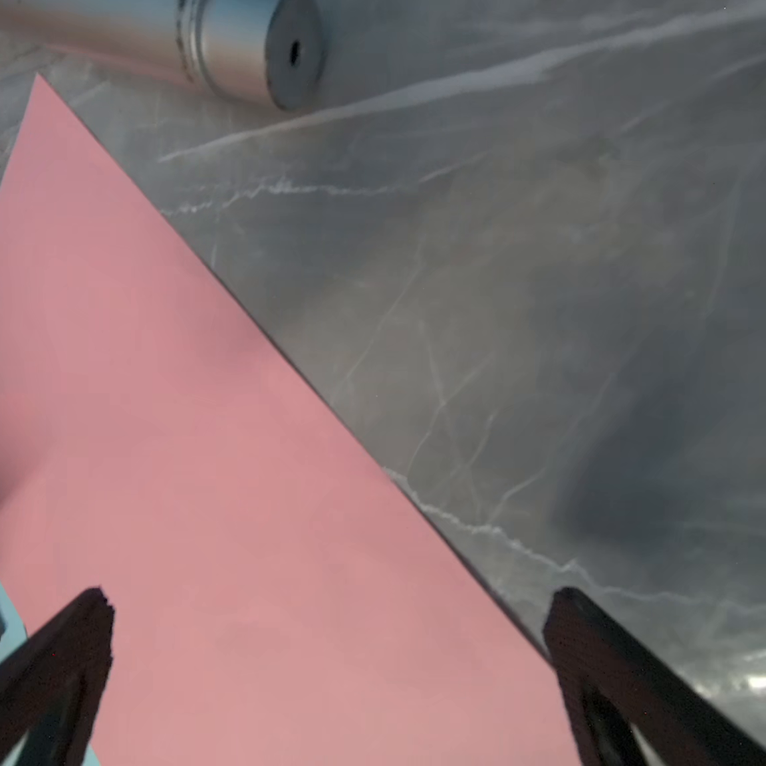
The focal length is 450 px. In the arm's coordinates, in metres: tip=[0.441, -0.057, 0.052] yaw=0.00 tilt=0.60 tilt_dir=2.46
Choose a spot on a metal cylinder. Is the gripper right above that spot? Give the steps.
Metal cylinder: pixel (221, 32)
Where the gripper would land: (398, 530)
Offset right in the picture ≈ -0.037 m
Offset up in the picture ≈ 0.123 m
Picture right, in the arm's axes = (cos(yaw), sin(yaw)) = (cos(0.00), sin(0.00)) = (1.000, 0.000)
Picture up, in the arm's axes = (-sin(yaw), cos(yaw)) = (0.000, 1.000)
Move = offset right · picture right + offset up · picture up = -0.037 · (1.000, 0.000) + 0.123 · (0.000, 1.000) = (-0.037, 0.123) m
Target = tip + move = (0.441, -0.057) + (-0.037, 0.123) = (0.404, 0.066) m
Distance to move = √((-0.037)² + 0.123²) = 0.128 m
Lined up (within 0.02 m)? 0.128 ≥ 0.02, so no
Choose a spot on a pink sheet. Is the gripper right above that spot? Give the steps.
Pink sheet: pixel (155, 471)
Where the gripper would land: (398, 530)
Offset right in the picture ≈ -0.100 m
Offset up in the picture ≈ 0.001 m
Picture right, in the arm's axes = (cos(yaw), sin(yaw)) = (cos(0.00), sin(0.00)) = (1.000, 0.000)
Picture up, in the arm's axes = (-sin(yaw), cos(yaw)) = (0.000, 1.000)
Move = offset right · picture right + offset up · picture up = -0.100 · (1.000, 0.000) + 0.001 · (0.000, 1.000) = (-0.100, 0.001) m
Target = tip + move = (0.441, -0.057) + (-0.100, 0.001) = (0.341, -0.056) m
Distance to move = √((-0.100)² + 0.001²) = 0.100 m
Lined up (within 0.02 m)? 0.100 ≥ 0.02, so no
